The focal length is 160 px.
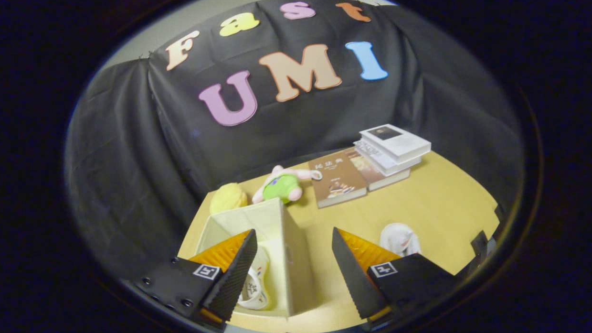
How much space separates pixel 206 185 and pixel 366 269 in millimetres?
987

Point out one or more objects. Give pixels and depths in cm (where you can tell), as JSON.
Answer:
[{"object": "cream fabric storage box", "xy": [293, 247], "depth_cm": 23.6}, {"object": "table", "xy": [441, 205]}, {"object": "brown book", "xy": [336, 183], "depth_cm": 47.1}, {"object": "yellow plush toy", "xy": [228, 198], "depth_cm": 54.4}]

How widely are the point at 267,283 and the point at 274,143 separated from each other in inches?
27.30

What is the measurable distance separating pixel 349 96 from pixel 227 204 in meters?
0.765

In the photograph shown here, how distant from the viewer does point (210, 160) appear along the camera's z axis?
2.632 ft

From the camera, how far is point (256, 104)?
67.6 centimetres

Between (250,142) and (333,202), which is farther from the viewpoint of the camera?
(250,142)

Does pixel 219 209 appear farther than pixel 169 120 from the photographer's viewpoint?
No

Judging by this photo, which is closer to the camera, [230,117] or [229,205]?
[229,205]

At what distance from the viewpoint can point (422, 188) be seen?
0.359 metres

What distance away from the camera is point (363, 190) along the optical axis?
42.0cm

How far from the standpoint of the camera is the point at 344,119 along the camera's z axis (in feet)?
2.410

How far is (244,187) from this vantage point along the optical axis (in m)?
0.687

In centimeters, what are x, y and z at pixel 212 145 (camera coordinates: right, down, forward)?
(-45.3, -13.7, 75.8)

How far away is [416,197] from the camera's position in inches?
13.62

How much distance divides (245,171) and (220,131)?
297mm

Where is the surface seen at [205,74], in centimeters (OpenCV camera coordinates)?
(-44.9, -53.2, 55.1)

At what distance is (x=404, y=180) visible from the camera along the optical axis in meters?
0.418
